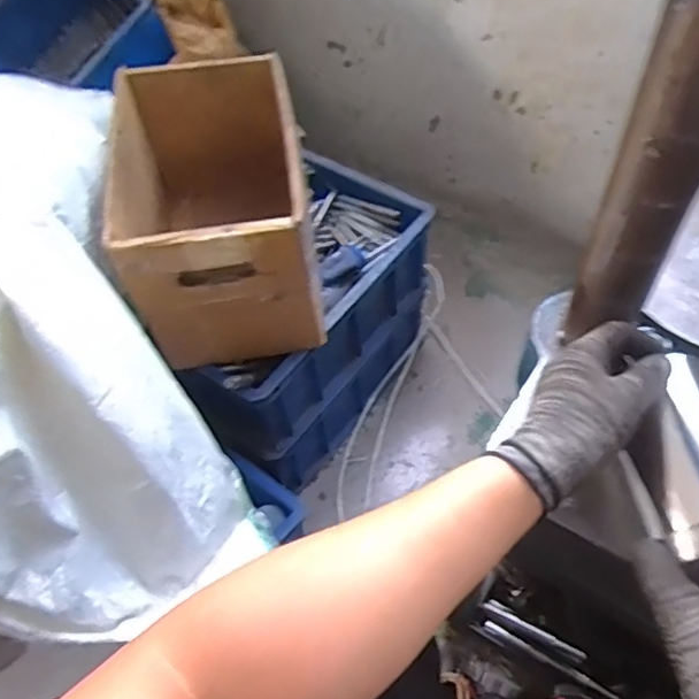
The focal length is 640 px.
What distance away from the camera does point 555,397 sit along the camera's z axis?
433 millimetres

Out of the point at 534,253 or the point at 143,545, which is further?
the point at 534,253

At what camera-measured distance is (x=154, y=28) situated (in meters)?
1.123

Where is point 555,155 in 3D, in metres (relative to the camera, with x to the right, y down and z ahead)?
(0.378, -0.348, 1.141)

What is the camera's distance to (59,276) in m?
0.612

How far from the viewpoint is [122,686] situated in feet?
1.048

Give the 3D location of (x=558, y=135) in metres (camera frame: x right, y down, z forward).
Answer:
(0.372, -0.376, 1.114)

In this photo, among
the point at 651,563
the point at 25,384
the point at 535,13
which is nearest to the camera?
the point at 651,563

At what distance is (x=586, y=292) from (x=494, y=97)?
2.412 ft

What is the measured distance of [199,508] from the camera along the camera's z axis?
66.0 centimetres

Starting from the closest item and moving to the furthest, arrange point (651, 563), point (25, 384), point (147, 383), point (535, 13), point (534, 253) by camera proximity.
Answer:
point (651, 563) < point (25, 384) < point (147, 383) < point (535, 13) < point (534, 253)

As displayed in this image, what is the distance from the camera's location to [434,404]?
1.071m

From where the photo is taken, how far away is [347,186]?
3.456 ft

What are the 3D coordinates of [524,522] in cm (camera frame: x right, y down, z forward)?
(11.7, 11.5, 40.6)

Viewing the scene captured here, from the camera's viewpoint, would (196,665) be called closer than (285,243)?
Yes

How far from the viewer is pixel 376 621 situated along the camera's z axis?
36.2cm

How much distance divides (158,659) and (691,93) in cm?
43.2

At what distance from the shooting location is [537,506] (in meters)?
0.406

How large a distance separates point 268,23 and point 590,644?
1.228 metres

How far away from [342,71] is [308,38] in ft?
0.272

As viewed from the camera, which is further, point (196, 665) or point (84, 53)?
point (84, 53)

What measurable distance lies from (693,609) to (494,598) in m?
0.508

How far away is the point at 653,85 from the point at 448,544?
1.026ft
